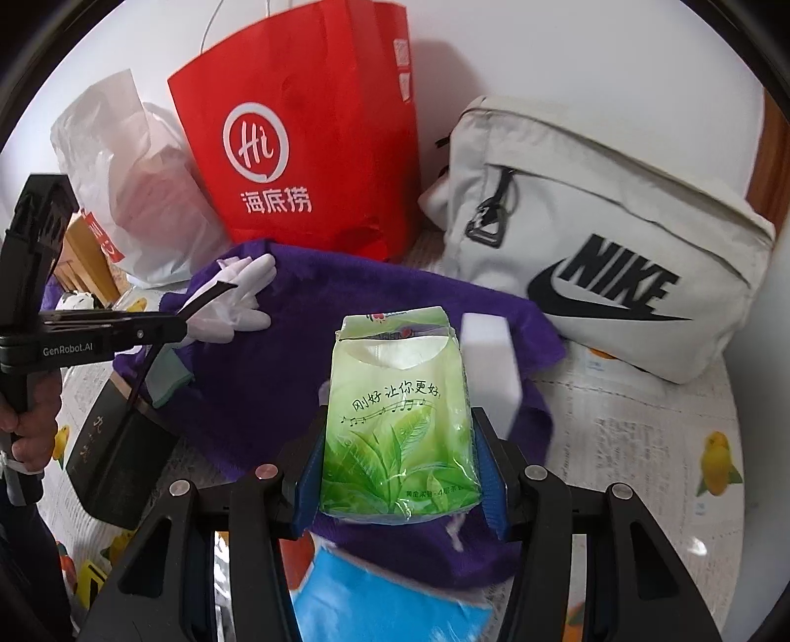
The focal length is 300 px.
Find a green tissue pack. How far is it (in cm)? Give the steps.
Location: (399, 424)
Edge pixels: (326, 425), (470, 410)
Size in pixels = √((470 - 326)² + (425 - 410)²) = 145 px
Real size ≈ 5.1 cm
Depth = focal length × real size / size in pixels = 300 × 5.1 / 145 = 10.6 cm
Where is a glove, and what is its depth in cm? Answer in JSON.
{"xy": [237, 301], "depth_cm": 25.6}
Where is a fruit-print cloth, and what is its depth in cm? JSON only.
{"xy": [642, 444], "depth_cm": 17.3}
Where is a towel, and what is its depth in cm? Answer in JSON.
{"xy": [276, 376], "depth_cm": 24.1}
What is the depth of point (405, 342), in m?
0.12
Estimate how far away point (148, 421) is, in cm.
17.3
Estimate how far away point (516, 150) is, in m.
0.19
